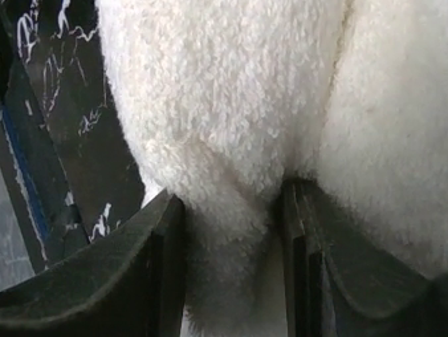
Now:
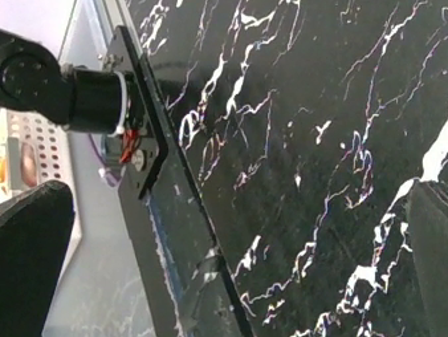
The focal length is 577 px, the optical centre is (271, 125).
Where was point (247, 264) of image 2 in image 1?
[102, 231]
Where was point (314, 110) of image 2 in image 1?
hidden
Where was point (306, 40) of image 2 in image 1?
out of view
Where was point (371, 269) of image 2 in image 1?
hidden
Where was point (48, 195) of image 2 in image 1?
on the gripper
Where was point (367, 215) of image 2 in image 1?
hidden
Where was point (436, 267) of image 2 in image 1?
on the gripper
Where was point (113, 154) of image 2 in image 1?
out of view
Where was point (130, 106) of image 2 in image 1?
out of view
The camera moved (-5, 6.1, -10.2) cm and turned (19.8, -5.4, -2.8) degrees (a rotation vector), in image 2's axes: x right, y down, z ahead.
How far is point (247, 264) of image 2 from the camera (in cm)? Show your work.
Same point in image 1: (102, 231)
Lens distortion: small
Corrected for the turn = (102, 231) rotated by (-19.8, 5.4, 2.8) degrees = (131, 446)
Disparity in y = 446 - 264 = 182 px
Pixels from centre = 446 - 125 = 321 px
Depth = (focal length * move down - pixels from centre * move ahead) / disparity = (577 * 6.1 - 321 * (-10.2)) / 182 = (3519.7 - (-3274.2)) / 182 = 6793.9 / 182 = 37.3 cm
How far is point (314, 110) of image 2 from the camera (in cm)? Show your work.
Same point in image 1: hidden, so can't triangulate
Depth ~ 32.6 cm
